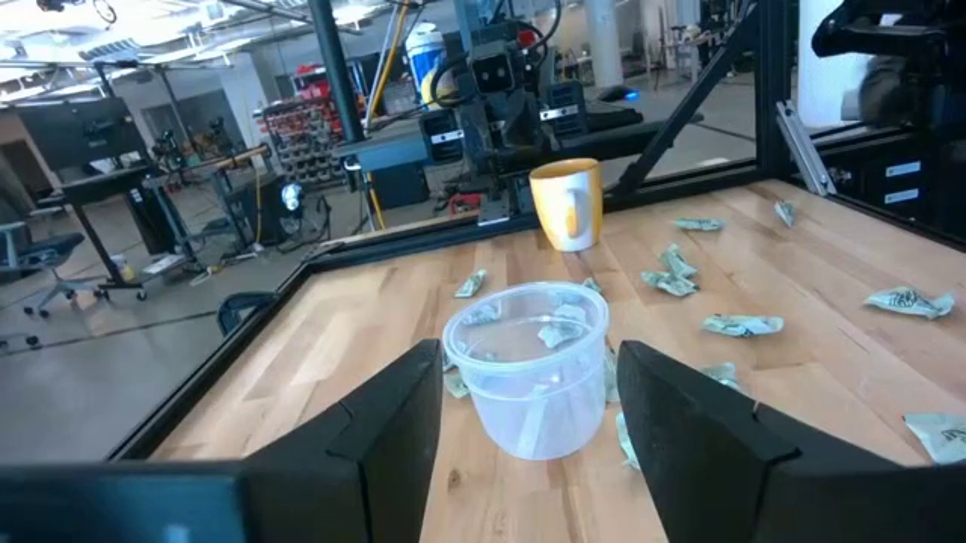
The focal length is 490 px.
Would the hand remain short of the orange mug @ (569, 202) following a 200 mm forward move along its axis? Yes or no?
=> Yes
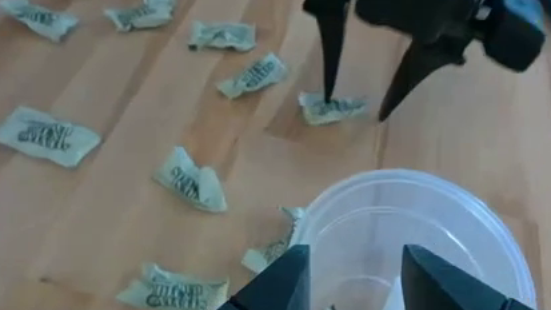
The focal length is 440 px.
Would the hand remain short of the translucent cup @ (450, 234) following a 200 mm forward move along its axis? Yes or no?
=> No
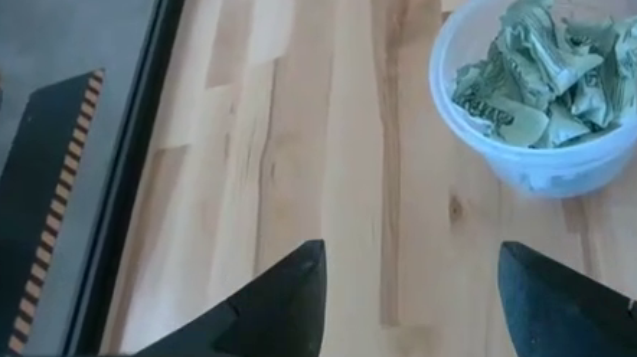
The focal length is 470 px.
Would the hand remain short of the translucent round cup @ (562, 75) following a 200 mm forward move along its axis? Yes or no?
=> No
